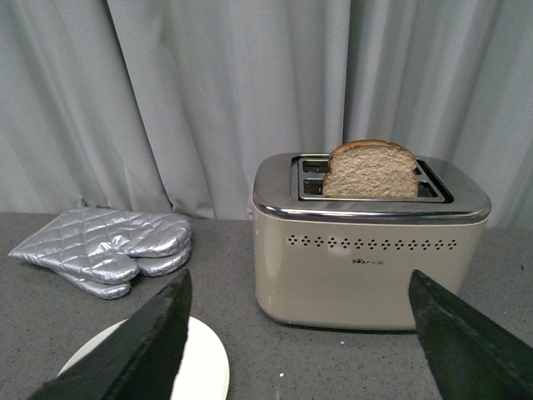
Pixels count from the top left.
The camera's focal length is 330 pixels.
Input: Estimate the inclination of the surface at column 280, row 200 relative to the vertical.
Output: approximately 87°
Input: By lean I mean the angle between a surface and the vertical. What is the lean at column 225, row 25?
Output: approximately 0°
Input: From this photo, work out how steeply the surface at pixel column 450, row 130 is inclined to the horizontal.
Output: approximately 89°
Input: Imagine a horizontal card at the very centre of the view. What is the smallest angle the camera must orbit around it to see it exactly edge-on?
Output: approximately 31°
